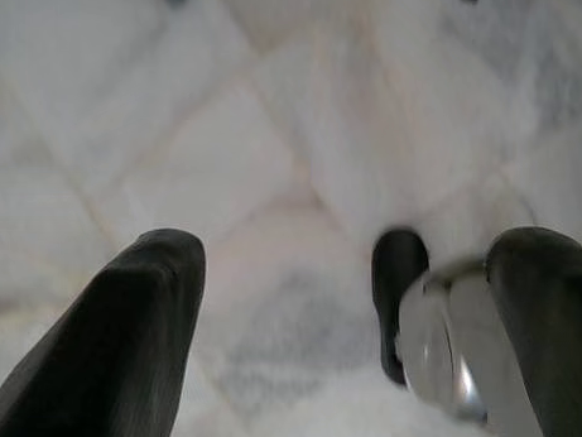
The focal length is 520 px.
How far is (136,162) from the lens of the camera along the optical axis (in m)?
0.654

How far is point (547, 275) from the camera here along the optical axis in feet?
0.259

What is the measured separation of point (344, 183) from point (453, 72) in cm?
19.1

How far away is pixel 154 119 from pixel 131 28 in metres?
0.117

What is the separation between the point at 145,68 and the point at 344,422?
50.9 cm

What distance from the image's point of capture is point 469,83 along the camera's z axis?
613mm

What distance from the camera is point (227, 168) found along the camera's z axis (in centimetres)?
64.3

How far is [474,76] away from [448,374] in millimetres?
446

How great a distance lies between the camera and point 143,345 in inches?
2.61

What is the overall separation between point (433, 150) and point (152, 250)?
22.64 inches

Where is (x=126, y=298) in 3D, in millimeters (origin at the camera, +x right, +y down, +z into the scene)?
(-22, 11, 71)

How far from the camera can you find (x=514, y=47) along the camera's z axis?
1.991 ft

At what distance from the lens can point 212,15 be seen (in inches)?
25.12

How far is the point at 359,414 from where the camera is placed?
632 millimetres

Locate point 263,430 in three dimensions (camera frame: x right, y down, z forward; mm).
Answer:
(-34, 267, 643)

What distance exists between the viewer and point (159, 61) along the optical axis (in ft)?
2.120

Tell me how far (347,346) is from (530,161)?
321mm

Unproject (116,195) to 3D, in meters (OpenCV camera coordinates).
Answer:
(-0.221, -0.030, 0.658)
